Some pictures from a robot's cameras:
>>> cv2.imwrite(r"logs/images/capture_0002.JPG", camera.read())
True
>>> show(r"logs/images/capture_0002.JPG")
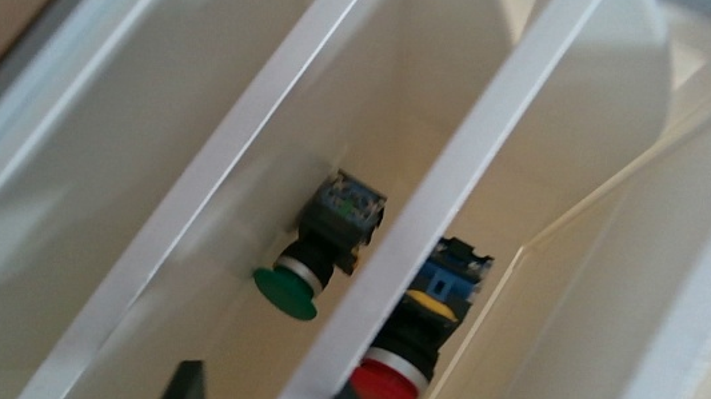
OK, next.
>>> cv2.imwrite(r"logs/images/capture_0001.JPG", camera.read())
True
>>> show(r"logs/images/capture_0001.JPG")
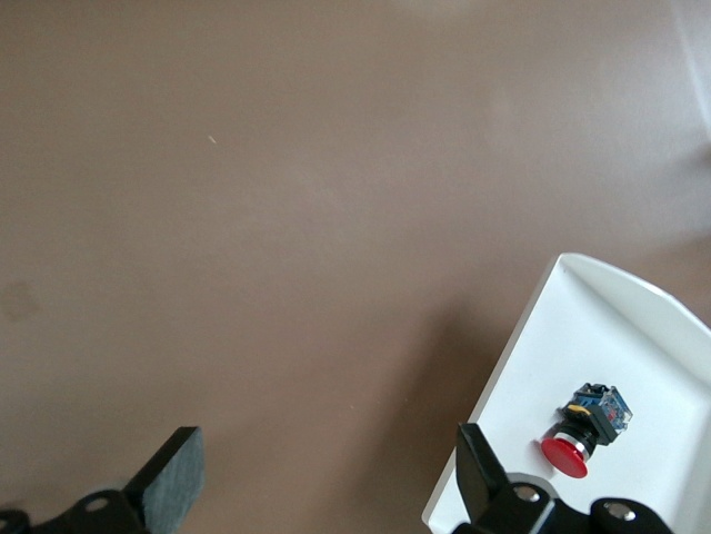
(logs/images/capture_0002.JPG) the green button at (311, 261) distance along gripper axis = 4 inches
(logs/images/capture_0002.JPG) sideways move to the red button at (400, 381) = Right: 2 inches
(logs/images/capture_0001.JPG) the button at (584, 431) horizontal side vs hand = Right
